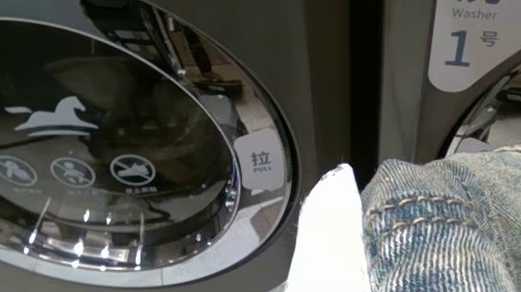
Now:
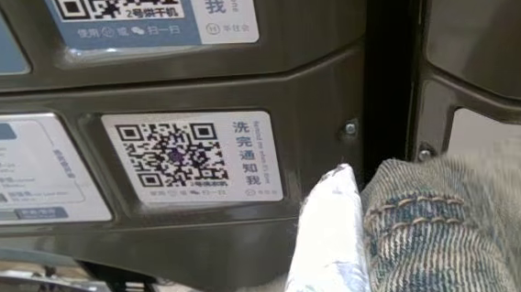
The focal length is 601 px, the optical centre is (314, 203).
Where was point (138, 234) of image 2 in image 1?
out of view
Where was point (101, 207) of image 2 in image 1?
out of view
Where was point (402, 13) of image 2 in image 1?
out of view
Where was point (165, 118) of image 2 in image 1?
out of view
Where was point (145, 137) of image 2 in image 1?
out of view
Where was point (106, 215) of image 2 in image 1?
out of view
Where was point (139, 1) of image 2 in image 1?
out of view
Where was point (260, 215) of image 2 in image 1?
out of view
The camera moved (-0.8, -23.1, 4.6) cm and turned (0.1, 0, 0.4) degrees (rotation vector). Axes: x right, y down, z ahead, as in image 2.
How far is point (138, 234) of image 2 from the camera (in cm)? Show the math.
Match in image 1: out of view, so can't triangulate
Depth ≈ 43.6 cm
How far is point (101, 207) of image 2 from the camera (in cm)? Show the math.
Match in image 1: out of view, so can't triangulate
Depth ≈ 40.5 cm
